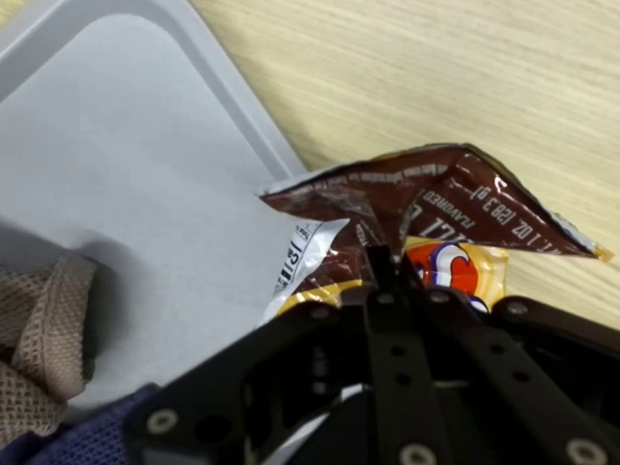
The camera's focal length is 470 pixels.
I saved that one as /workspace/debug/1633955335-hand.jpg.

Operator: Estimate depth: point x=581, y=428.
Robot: ~7.5 cm
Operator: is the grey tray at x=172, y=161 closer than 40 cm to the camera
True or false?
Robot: true
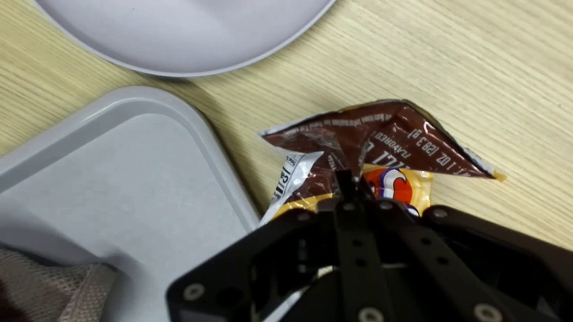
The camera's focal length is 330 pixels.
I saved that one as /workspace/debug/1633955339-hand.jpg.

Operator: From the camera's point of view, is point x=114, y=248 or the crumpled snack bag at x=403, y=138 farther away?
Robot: point x=114, y=248
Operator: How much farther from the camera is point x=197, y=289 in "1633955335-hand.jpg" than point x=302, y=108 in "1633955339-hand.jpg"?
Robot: 4.8 cm
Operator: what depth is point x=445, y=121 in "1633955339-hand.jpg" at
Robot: ~22.4 cm
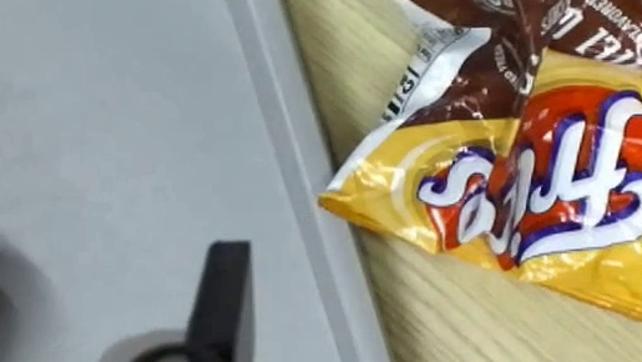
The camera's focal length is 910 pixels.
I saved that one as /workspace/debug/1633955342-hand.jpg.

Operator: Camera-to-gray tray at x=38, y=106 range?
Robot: ~31.6 cm
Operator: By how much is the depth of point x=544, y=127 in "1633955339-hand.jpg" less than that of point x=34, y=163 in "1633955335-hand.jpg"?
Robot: 4.7 cm
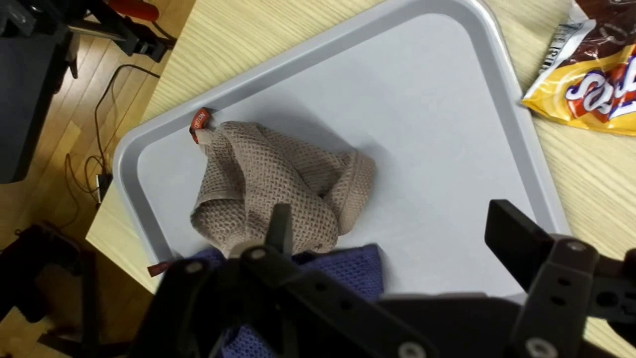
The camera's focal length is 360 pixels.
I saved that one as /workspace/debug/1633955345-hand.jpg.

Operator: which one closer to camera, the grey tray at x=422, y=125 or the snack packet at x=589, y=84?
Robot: the snack packet
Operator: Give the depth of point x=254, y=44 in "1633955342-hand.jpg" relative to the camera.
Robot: ~28.8 cm
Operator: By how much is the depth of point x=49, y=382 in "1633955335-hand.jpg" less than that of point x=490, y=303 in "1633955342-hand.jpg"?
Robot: 5.9 cm
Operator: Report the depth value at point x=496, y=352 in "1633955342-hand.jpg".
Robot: ~31.0 cm
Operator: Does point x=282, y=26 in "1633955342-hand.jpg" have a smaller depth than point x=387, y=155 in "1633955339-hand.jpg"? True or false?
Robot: false
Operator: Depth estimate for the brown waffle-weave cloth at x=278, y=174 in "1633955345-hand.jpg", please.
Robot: ~29.1 cm
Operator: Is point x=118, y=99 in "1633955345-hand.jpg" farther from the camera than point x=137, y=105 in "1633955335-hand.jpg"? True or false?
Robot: true
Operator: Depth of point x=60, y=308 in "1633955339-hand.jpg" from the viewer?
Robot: ~25.2 cm
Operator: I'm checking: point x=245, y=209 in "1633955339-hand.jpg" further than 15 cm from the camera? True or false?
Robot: true
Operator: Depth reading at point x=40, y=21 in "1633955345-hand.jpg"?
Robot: ~28.3 cm
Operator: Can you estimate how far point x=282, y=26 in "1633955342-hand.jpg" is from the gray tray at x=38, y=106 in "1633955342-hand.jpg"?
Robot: ~9.5 cm
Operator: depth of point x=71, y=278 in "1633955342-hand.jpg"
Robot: ~32.8 cm
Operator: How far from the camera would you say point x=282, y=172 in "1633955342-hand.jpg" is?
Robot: ~30.5 cm
